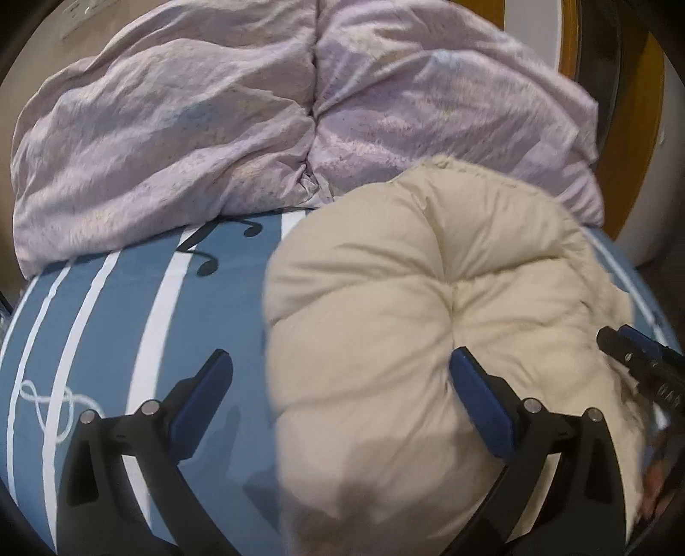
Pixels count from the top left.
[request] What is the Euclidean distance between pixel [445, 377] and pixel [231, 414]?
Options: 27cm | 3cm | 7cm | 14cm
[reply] 14cm
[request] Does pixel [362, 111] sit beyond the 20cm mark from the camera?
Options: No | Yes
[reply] Yes
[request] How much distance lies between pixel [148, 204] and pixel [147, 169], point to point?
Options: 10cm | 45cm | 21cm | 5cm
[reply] 5cm
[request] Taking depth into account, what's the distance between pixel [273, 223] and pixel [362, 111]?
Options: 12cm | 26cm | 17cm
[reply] 17cm
